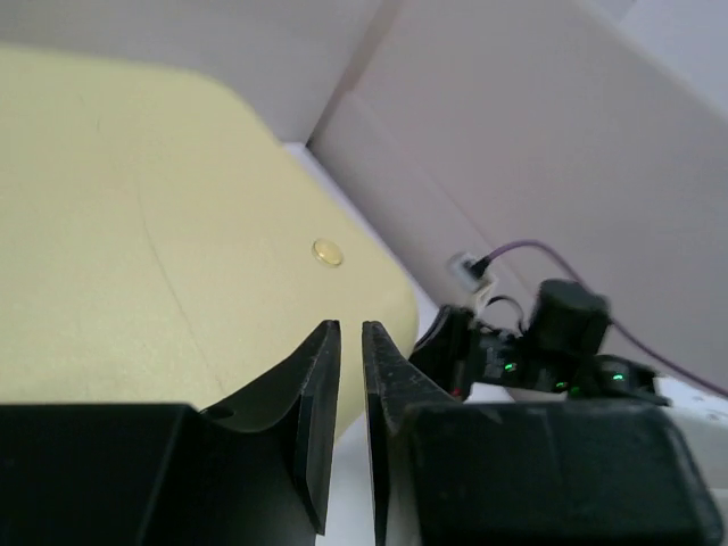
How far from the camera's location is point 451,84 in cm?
79.7

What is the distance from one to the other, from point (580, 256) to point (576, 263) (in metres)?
0.014

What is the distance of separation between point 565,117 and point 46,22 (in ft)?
2.296

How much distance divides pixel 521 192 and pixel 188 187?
23.56 inches

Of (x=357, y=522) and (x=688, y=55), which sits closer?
(x=357, y=522)

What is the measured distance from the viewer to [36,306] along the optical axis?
0.723 ft

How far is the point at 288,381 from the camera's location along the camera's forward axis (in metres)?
0.091

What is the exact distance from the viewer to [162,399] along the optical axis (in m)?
0.224

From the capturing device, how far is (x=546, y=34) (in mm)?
685

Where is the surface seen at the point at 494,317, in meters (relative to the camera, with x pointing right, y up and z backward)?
(0.244, -0.074, -0.853)

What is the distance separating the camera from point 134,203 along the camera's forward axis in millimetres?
292

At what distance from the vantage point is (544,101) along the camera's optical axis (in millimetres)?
711

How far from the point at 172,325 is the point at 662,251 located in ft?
2.263

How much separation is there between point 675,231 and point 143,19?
0.776 meters

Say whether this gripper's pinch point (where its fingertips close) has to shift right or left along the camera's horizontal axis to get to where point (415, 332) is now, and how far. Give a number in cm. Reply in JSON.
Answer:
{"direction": "right", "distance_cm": 5.1}

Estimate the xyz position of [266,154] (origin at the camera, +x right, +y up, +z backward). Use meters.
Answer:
(-0.093, 0.116, -0.412)

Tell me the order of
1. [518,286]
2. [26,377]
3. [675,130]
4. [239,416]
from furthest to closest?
[518,286] > [675,130] > [26,377] > [239,416]

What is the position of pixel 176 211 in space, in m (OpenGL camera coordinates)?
(-0.132, 0.047, -0.307)

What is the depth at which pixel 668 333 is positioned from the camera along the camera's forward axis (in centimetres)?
68.1

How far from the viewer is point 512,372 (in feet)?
1.496

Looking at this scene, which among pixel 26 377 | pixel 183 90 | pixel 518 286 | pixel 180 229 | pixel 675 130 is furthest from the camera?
pixel 518 286

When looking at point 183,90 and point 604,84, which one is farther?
point 604,84

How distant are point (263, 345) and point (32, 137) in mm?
197

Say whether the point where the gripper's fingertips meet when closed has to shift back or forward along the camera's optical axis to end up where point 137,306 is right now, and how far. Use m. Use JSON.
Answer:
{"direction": "forward", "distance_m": 0.098}

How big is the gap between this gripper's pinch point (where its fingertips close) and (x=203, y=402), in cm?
12.6

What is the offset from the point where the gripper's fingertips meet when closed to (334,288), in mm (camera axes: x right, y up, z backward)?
(-19, 9, -200)
